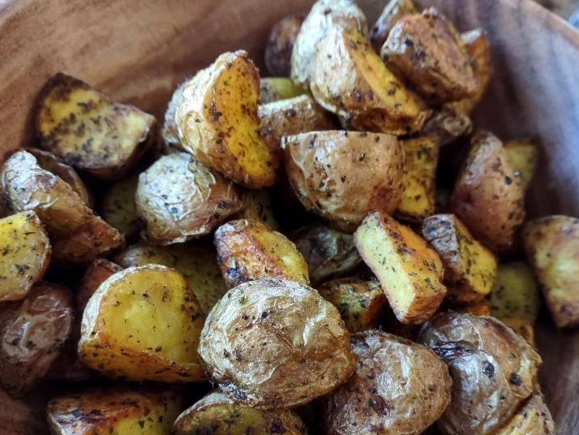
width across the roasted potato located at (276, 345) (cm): 3.5
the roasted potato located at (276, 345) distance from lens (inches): 9.6
